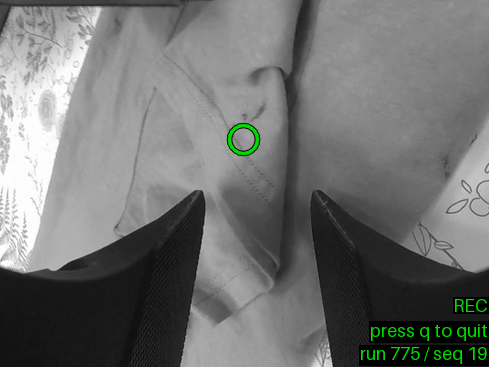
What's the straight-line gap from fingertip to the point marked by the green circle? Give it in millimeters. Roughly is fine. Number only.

30

